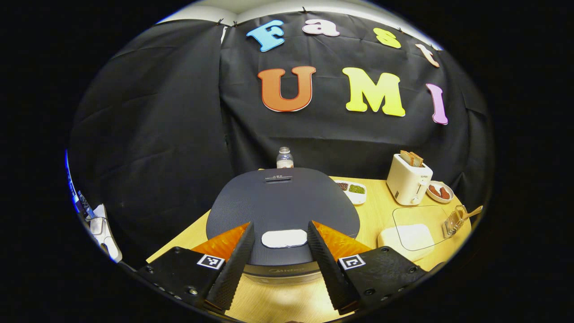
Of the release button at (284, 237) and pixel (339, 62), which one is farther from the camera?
Pixel (339, 62)
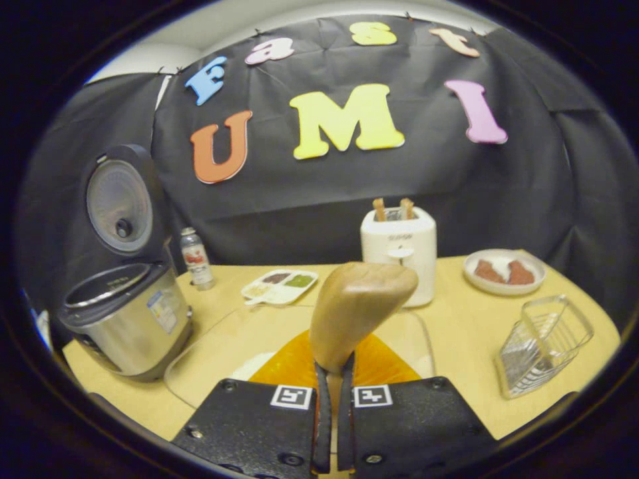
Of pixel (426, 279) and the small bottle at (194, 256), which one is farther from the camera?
The small bottle at (194, 256)
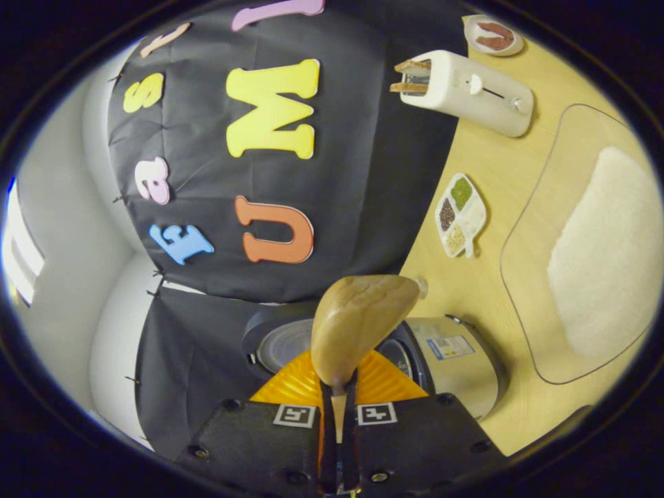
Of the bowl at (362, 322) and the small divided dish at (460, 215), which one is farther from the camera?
The small divided dish
